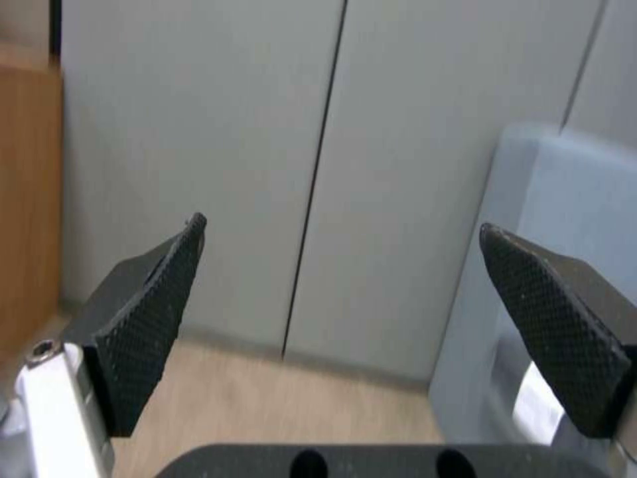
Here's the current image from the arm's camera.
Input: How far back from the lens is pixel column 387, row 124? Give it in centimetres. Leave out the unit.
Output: 72.9
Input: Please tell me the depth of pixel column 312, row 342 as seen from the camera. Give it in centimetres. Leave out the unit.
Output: 84.3
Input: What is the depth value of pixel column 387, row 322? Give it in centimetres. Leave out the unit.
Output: 83.7
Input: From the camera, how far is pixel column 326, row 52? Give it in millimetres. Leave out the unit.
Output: 690
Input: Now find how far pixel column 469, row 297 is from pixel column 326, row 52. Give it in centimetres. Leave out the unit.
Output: 52.5
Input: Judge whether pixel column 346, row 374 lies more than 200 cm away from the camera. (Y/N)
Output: N
